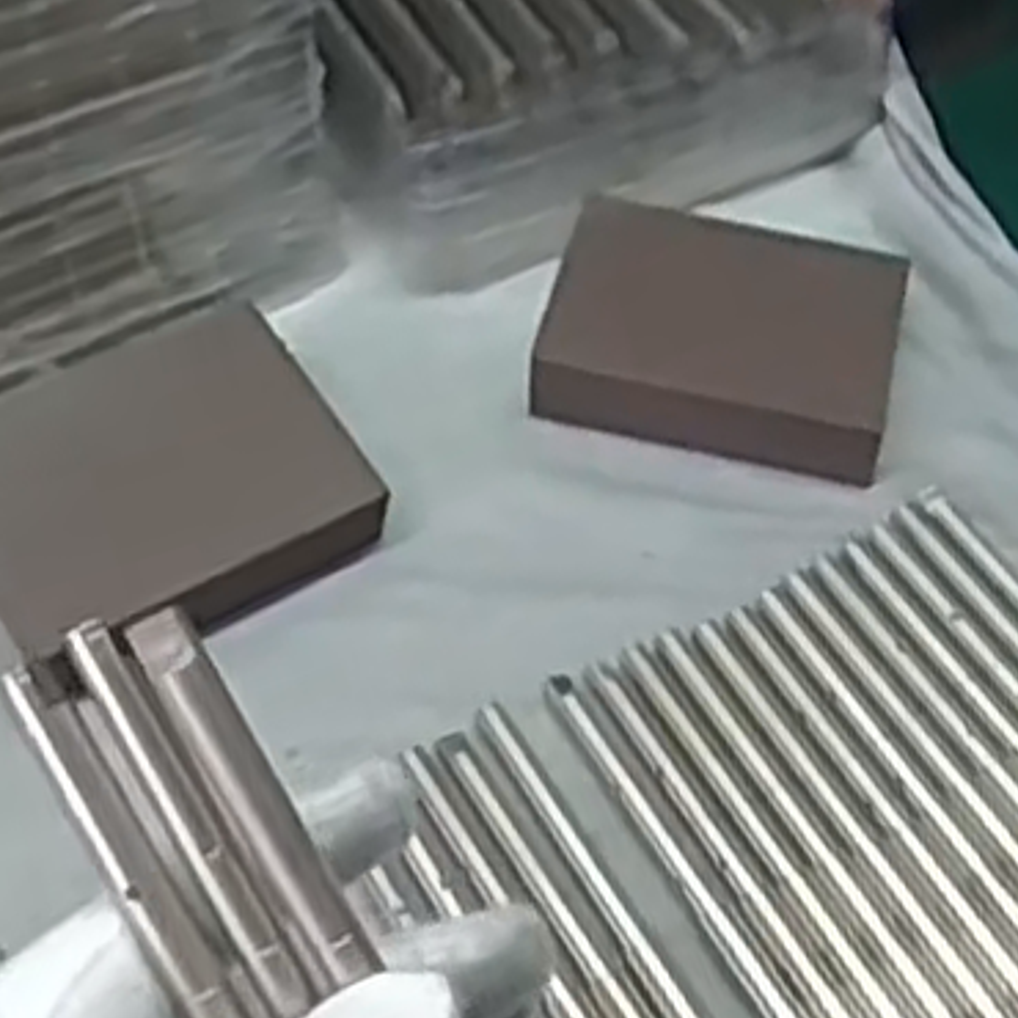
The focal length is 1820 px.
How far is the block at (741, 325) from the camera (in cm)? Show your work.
Edges: (546, 301), (893, 377)
True size ≈ 10.0 cm
Apparent size = √((893 − 546)² + (377 − 301)²) = 355 px
Depth = focal length × true size ÷ apparent size = 1820 × 10.0 ÷ 355 = 51.3 cm
